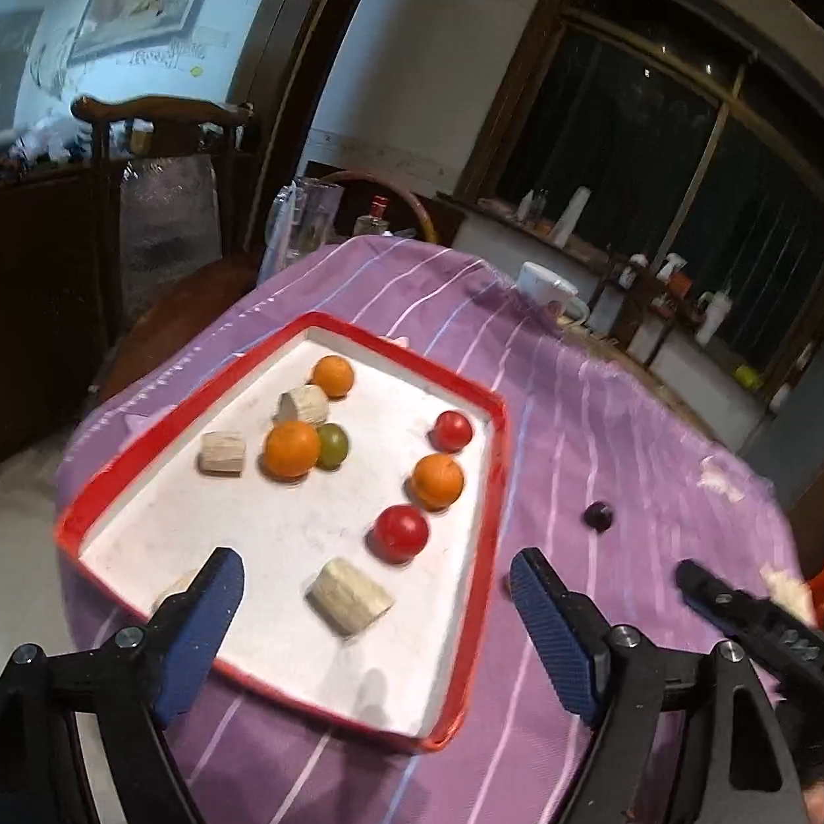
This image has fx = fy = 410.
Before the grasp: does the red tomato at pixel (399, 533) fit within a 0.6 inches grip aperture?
Nope.
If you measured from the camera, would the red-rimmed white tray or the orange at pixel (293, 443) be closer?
red-rimmed white tray
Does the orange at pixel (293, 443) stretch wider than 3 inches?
Nope.
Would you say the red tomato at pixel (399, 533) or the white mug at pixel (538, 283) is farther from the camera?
white mug
